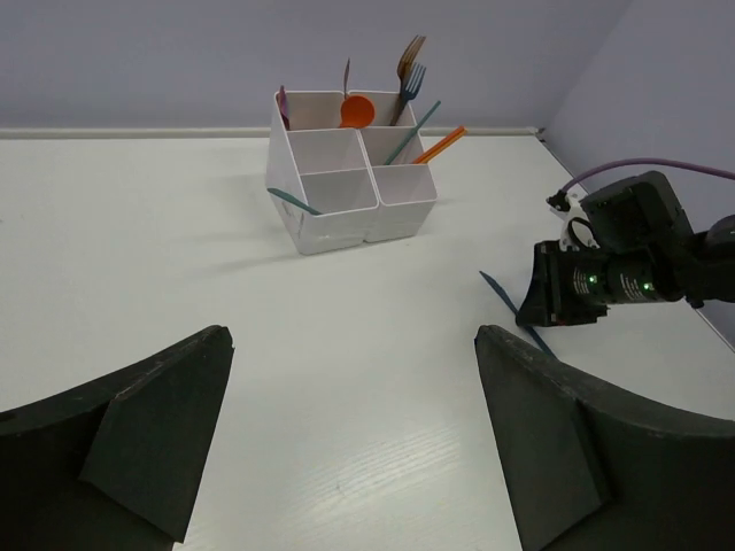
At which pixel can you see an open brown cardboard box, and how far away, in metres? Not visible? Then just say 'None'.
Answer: None
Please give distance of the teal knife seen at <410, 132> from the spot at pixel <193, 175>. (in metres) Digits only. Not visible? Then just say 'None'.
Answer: 0.294
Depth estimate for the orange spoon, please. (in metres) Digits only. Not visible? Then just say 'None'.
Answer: 0.544
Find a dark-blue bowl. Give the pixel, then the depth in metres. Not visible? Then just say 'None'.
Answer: None
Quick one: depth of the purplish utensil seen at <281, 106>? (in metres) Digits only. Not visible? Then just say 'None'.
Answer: 0.521
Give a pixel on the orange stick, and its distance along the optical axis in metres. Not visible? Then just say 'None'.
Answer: <440, 146>, 0.597 m
